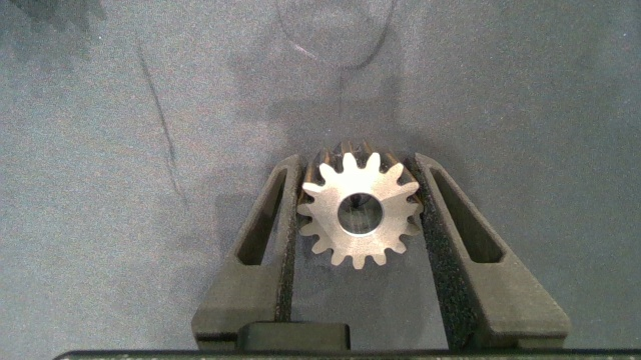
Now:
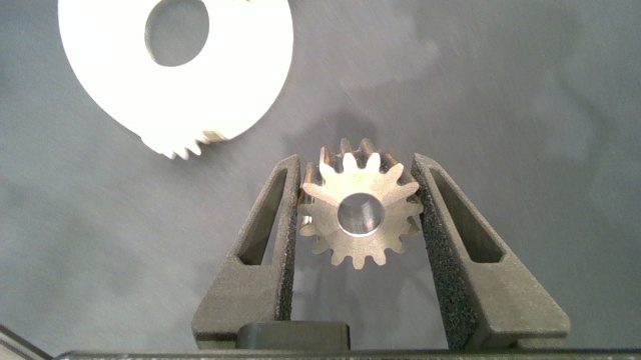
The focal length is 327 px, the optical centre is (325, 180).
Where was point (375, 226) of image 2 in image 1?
moved
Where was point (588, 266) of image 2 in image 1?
out of view
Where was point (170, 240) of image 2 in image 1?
[20, 172]
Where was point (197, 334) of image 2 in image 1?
on the gripper
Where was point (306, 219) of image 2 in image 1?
moved
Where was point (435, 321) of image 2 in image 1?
hidden
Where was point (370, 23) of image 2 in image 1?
out of view
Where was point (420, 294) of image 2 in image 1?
hidden
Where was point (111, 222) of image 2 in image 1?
out of view
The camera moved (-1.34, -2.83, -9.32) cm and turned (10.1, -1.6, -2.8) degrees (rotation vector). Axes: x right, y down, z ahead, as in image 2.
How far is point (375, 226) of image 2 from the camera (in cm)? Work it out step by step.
Match in image 1: it moved, so can't triangulate
Depth ≈ 10.8 cm
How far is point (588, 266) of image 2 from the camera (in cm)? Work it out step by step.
Match in image 1: out of view, so can't triangulate
Depth ≈ 21.5 cm
